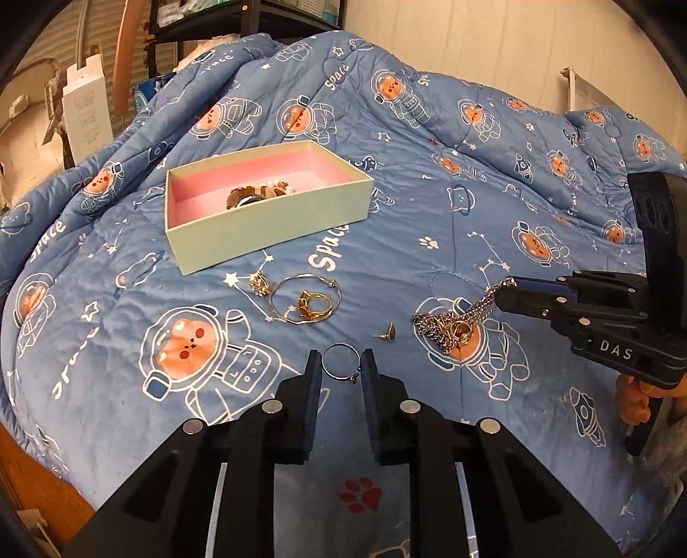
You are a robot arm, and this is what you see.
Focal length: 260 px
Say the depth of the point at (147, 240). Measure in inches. Roughly 8.8 in
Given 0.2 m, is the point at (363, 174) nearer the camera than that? No
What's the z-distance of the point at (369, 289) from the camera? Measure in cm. Roughly 21.1 cm
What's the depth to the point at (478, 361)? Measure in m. Roughly 0.175 m
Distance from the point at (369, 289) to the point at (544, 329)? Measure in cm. Roughly 17.8 cm
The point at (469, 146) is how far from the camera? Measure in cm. Roughly 43.9 cm
